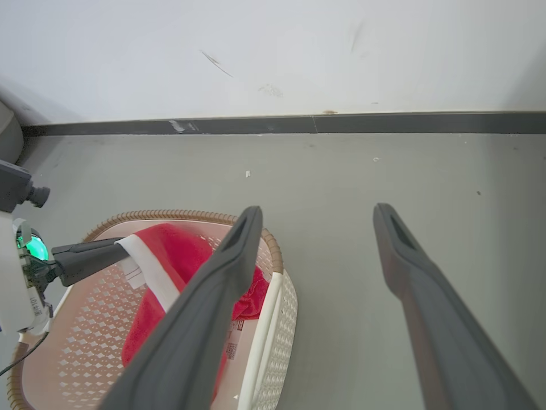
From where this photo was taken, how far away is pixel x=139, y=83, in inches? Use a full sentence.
Pixel x=139, y=83 has a depth from the camera of 22.0 in.
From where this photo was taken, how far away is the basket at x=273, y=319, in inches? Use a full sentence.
The basket at x=273, y=319 has a depth from the camera of 10.4 in.
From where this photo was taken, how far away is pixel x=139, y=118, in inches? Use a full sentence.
Pixel x=139, y=118 has a depth from the camera of 25.7 in.
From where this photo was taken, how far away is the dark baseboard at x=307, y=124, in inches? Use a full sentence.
The dark baseboard at x=307, y=124 has a depth from the camera of 20.3 in.
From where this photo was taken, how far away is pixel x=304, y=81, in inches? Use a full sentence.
Pixel x=304, y=81 has a depth from the camera of 17.1 in.
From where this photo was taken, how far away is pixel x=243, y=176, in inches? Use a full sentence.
Pixel x=243, y=176 has a depth from the camera of 24.1 in.
